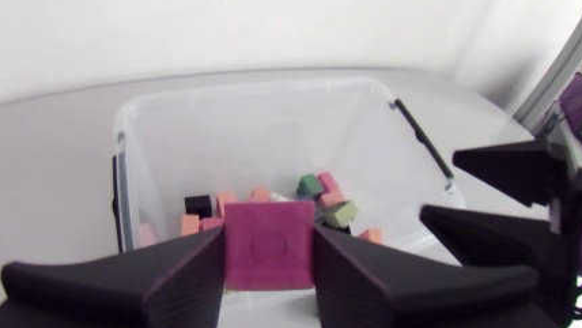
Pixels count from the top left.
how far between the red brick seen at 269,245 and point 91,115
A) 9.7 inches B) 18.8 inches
B
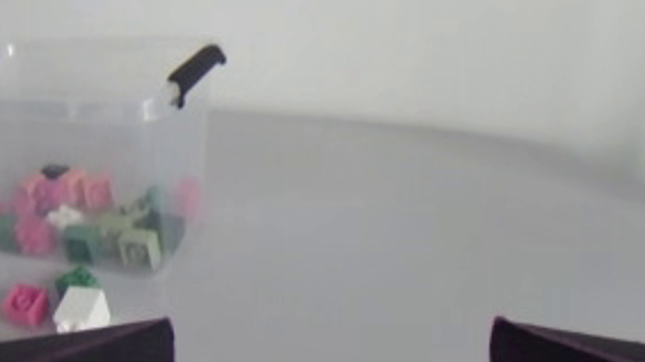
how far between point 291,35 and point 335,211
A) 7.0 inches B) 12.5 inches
B
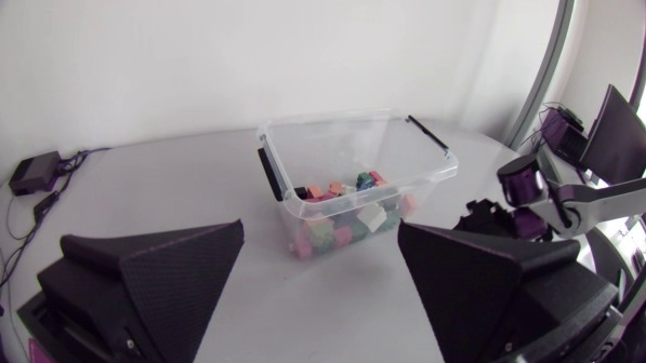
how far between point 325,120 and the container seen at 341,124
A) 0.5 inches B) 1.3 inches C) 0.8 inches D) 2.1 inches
B
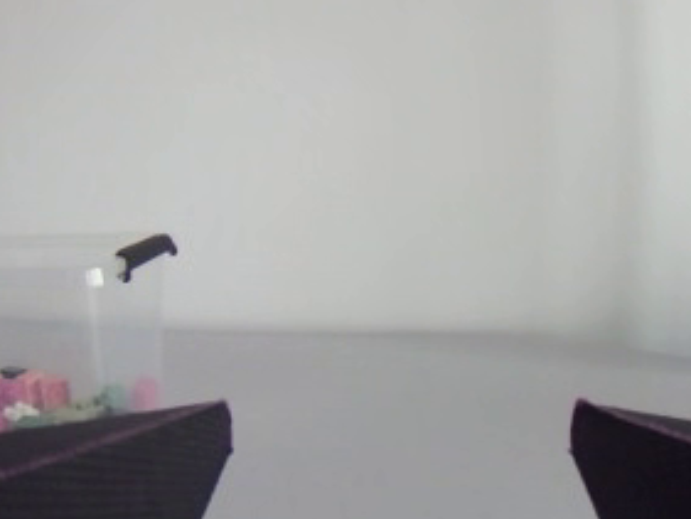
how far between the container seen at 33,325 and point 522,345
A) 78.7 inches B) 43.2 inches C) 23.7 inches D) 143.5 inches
C
